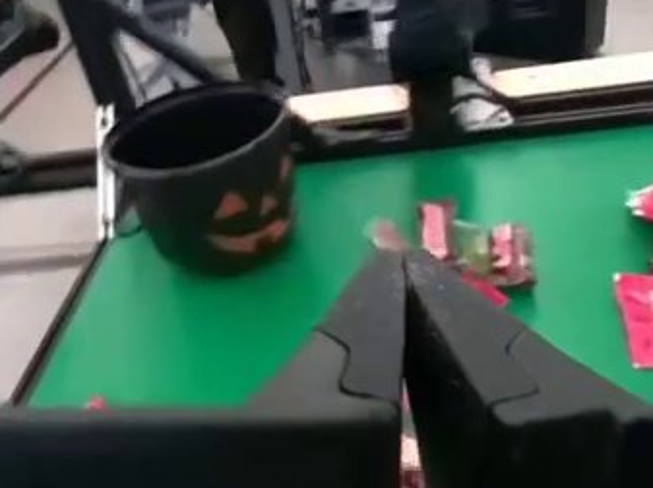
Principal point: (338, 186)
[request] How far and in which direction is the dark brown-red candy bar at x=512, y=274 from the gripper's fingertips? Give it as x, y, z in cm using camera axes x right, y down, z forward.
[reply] [13.1, 5.6, 39.6]
